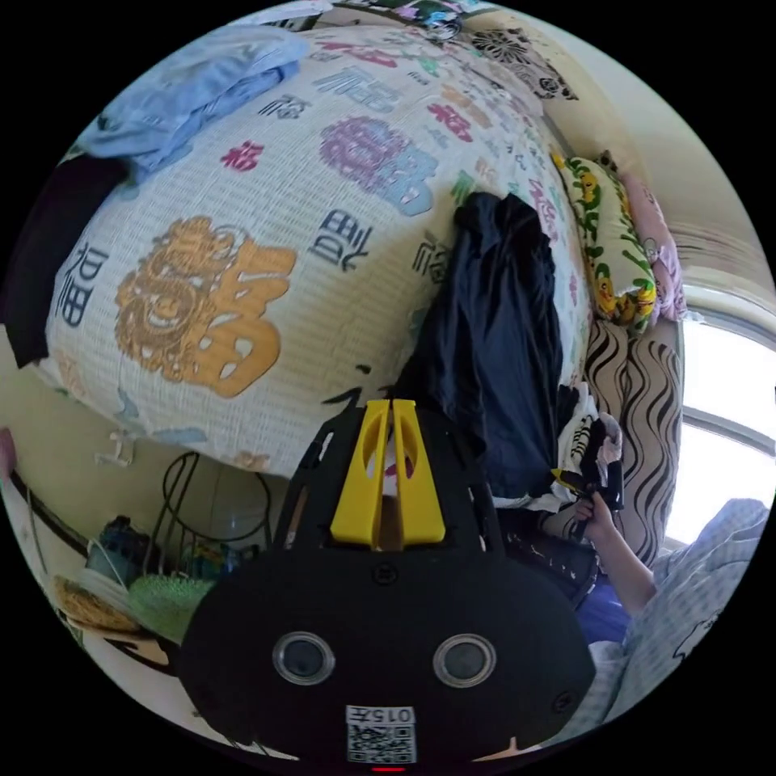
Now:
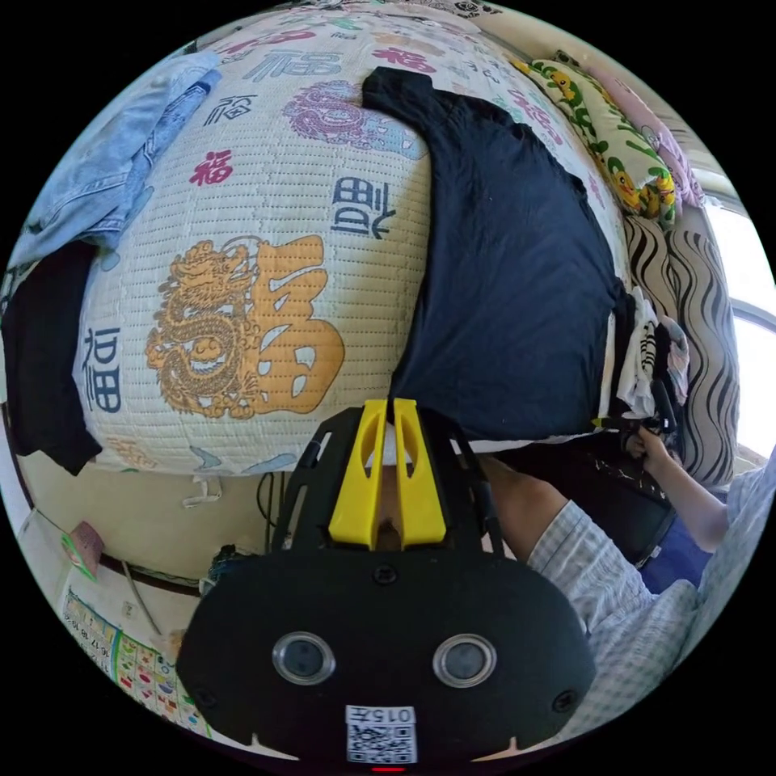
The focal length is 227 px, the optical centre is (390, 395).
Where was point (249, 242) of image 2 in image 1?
[239, 233]
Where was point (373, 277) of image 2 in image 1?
[326, 301]
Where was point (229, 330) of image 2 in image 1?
[191, 300]
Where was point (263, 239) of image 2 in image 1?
[250, 236]
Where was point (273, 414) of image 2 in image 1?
[197, 387]
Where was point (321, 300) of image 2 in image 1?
[275, 305]
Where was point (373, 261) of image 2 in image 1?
[332, 288]
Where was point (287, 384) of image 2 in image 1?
[218, 365]
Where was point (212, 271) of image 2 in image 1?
[199, 244]
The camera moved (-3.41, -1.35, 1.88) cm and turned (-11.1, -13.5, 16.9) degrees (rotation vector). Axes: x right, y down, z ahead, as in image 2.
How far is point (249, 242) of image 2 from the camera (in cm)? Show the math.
In image 1: (239, 233)
Lens distortion: too large to triangulate
Depth by eye ≈ 15.7 cm
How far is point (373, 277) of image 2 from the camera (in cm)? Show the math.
In image 1: (326, 301)
Lens distortion: too large to triangulate
Depth by eye ≈ 20.5 cm
